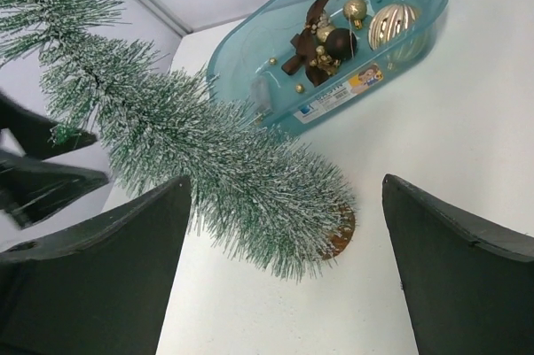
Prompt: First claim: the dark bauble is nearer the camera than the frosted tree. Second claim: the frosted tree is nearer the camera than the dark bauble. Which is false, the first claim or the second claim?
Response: The first claim.

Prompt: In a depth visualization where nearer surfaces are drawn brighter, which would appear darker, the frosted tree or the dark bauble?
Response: The dark bauble.

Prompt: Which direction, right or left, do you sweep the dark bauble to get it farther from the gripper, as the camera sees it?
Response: Right.

